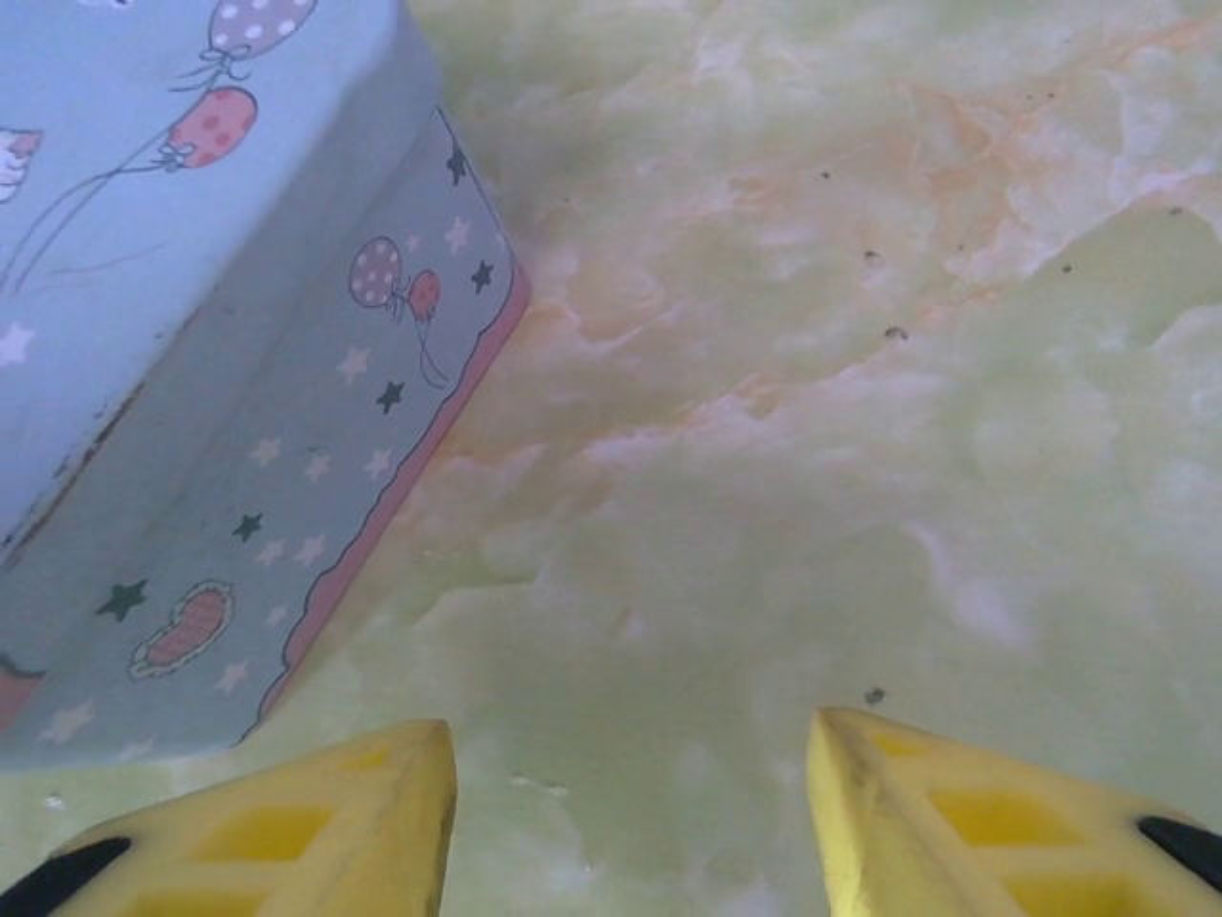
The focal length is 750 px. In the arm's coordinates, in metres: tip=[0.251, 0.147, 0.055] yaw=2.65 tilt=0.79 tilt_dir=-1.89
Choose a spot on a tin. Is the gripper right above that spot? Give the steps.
Tin: pixel (191, 285)
Spot straight below the gripper: (673, 741)
Offset right in the image ~ -0.048 m
Offset up in the image ~ 0.056 m
Image right, in the arm's axes = (cos(yaw), sin(yaw)) = (cos(2.65), sin(2.65)) = (-0.882, 0.472)
Image up, in the arm's axes = (-sin(yaw), cos(yaw)) = (-0.472, -0.882)
Move = offset right * image right + offset up * image up = -0.048 * (-0.882, 0.472) + 0.056 * (-0.472, -0.882) = (0.016, -0.072) m
New position = tip + move = (0.251, 0.147) + (0.016, -0.072) = (0.267, 0.075) m
Distance to move = sqrt(0.016**2 + (-0.072)**2) = 0.074 m
Lined up (within 0.02 m)? 0.074 >= 0.02, so no
